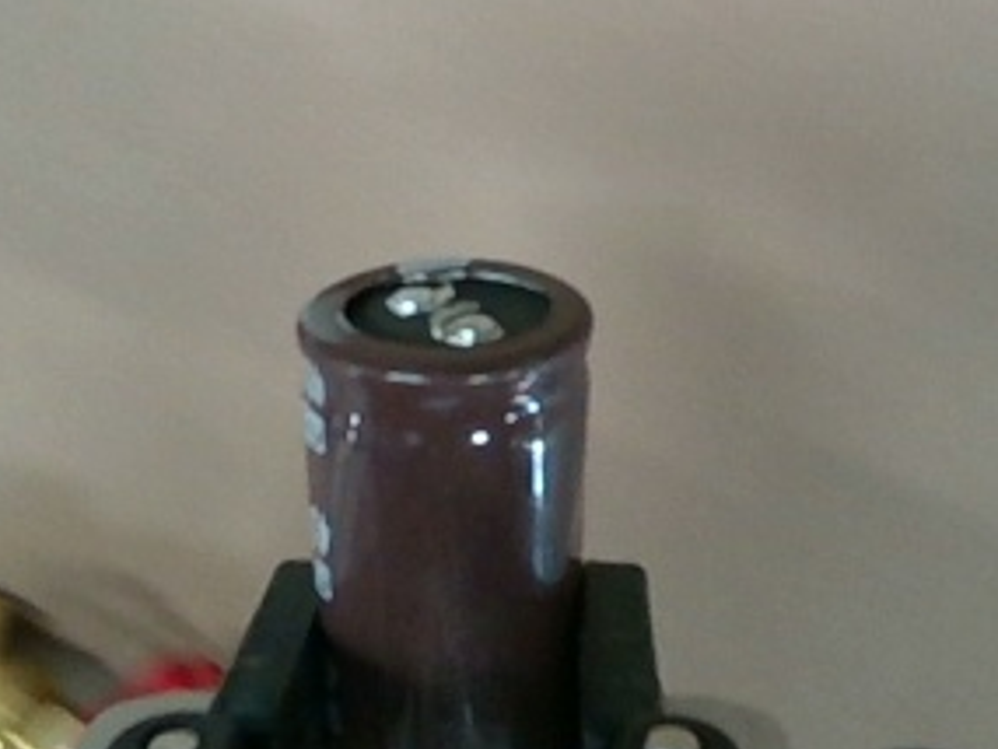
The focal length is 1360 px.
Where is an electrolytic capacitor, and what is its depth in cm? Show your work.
Pixel: (446, 600)
Edge pixels: (316, 575), (579, 575)
Size in the image = 579 - 316 = 263 px
Real size ≈ 2.8 cm
Distance from the camera = focal length * real size / size in the image = 1360 * 2.8 / 263 = 14.5 cm
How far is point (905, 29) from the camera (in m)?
0.228
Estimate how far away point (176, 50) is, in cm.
24.1
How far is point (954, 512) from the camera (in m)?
0.247
